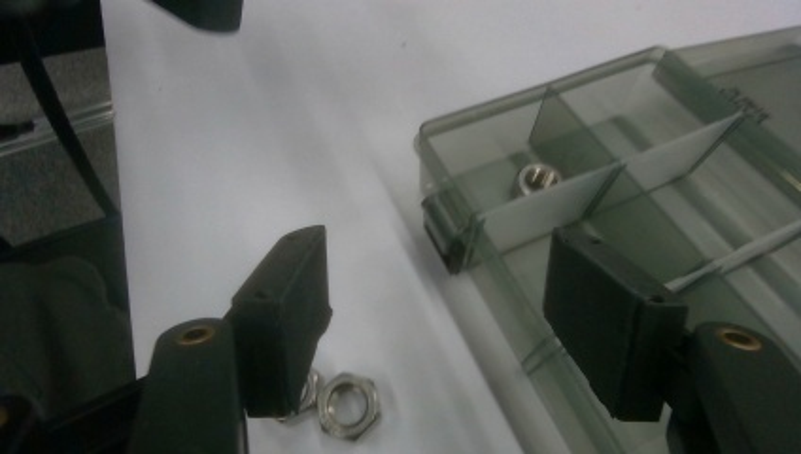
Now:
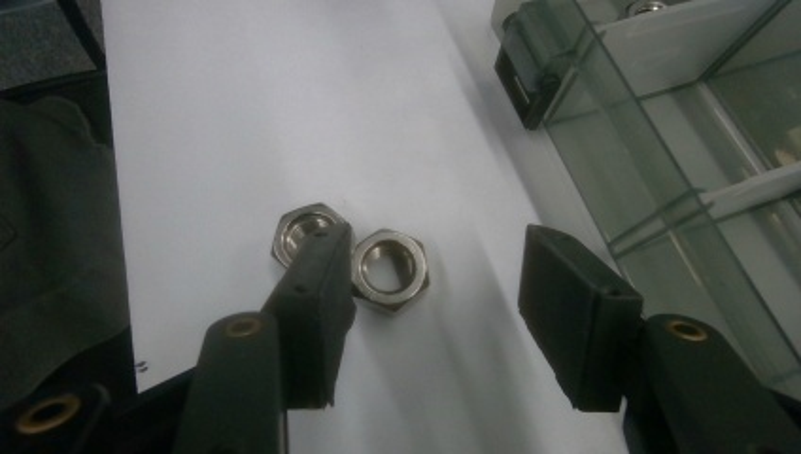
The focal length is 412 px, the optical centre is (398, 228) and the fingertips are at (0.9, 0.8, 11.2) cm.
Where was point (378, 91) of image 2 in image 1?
[337, 253]
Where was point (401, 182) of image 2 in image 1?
[357, 329]
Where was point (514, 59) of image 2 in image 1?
[432, 230]
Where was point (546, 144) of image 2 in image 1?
[468, 283]
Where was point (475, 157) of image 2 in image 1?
[414, 300]
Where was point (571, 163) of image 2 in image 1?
[486, 300]
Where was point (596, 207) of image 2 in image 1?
[507, 335]
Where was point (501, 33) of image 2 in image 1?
[422, 209]
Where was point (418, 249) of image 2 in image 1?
[370, 386]
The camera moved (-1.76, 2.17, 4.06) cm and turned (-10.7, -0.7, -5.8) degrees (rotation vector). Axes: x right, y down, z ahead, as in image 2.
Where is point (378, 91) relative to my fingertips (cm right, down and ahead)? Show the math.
Match in image 1: (337, 253)
Lens distortion: small
Without the rotation = (337, 253) rotated by (10.7, 0.7, 5.8) degrees = (343, 170)
Shift in y = 170 − 91 = 79 px
Pixels from centre = 170 − 228 = -58 px
Depth = (focal length × move down − pixels from centre × move ahead) ÷ shift = (412 × 2.17 − (-58) × 4.06) ÷ 79 = (894.04 − (-235.48)) ÷ 79 = 1129.52 ÷ 79 = 14.3 cm
Right of the camera = (x − centre x) × depth ÷ focal length = (378 − 398) × 14.3 ÷ 412 = -0.7 cm
Down from the camera = (y − centre y) × depth ÷ focal length = (91 − 228) × 14.3 ÷ 412 = -4.8 cm
Offset = (right, down, depth) − fingertips = (-0.7, -4.8, 14.3) − (0.9, 0.8, 11.2) = (-1.6, -5.6, 3.1) cm
Between the fingers? no
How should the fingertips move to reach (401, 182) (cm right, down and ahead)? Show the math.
Match in image 1: (357, 329)
Lens distortion: small
Without the rotation = (357, 329) rotated by (10.7, 0.7, 5.8) degrees = (357, 246)
Shift in y = 246 − 182 = 64 px
Pixels from centre = 246 − 228 = 18 px
Depth = (focal length × move down − pixels from centre × move ahead) ÷ shift = (412 × 2.17 − 18 × 4.06) ÷ 64 = (894.04 − 73.08) ÷ 64 = 820.96 ÷ 64 = 12.8 cm
Right of the camera = (x − centre x) × depth ÷ focal length = (401 − 398) × 12.8 ÷ 412 = 0.1 cm
Down from the camera = (y − centre y) × depth ÷ focal length = (182 − 228) × 12.8 ÷ 412 = -1.4 cm
Offset = (right, down, depth) − fingertips = (0.1, -1.4, 12.8) − (0.9, 0.8, 11.2) = (-0.8, -2.2, 1.6) cm
Between the fingers? no
